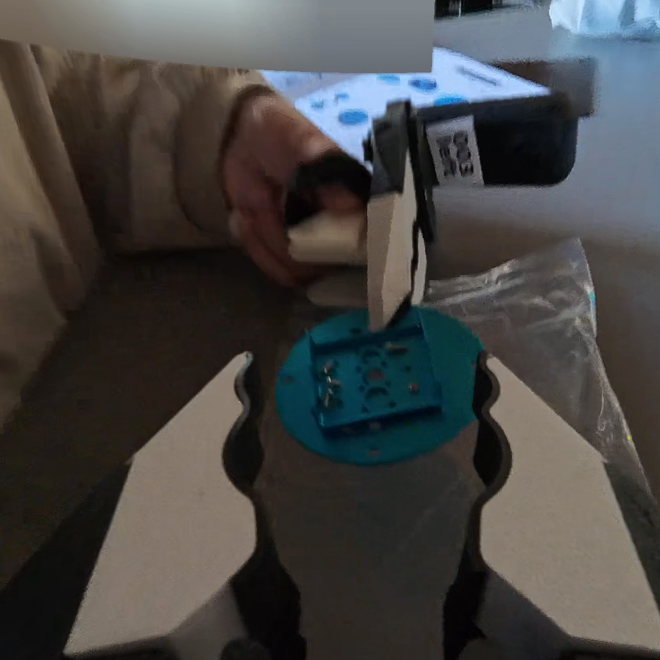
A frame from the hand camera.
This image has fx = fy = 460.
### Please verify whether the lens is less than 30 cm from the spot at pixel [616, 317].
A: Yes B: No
A

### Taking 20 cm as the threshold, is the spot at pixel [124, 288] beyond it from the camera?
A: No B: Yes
B

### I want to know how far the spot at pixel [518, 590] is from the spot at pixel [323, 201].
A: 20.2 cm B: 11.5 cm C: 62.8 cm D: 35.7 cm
A

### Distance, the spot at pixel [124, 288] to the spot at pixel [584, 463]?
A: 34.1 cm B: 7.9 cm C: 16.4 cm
A

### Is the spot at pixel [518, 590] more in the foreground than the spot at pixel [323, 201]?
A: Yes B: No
A

